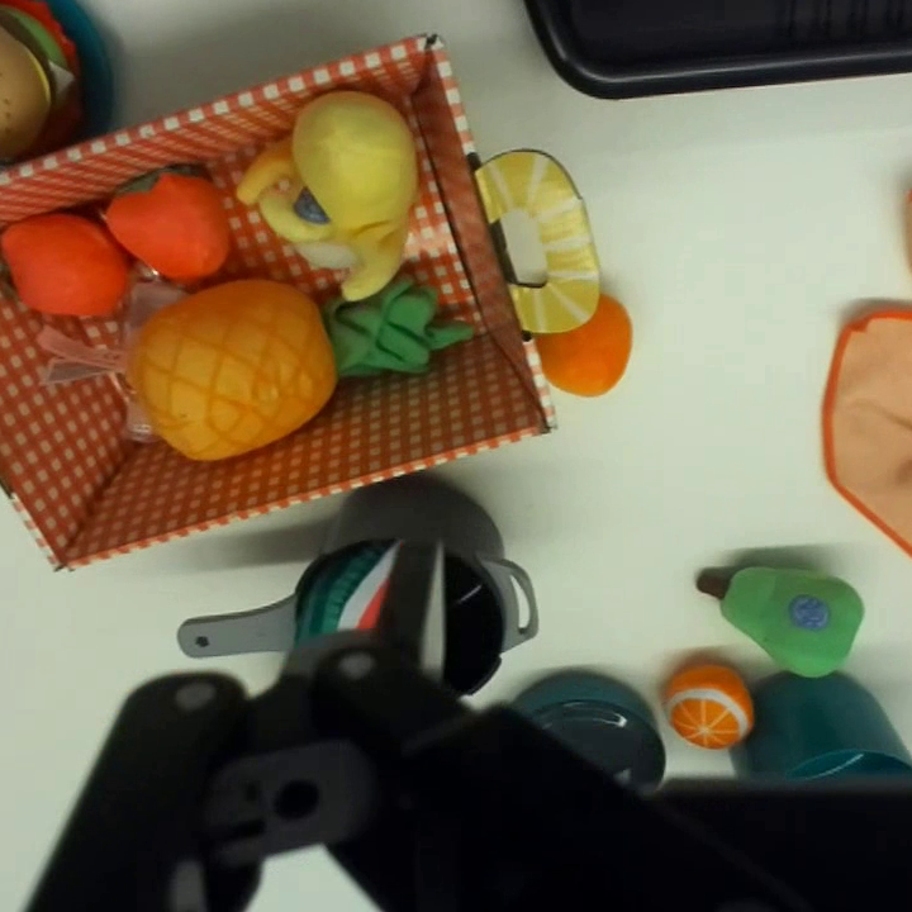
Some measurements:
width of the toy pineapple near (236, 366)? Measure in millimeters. approximately 93 mm
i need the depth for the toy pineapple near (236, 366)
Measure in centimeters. approximately 42.1 cm
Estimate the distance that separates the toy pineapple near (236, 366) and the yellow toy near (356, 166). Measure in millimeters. approximately 115 mm
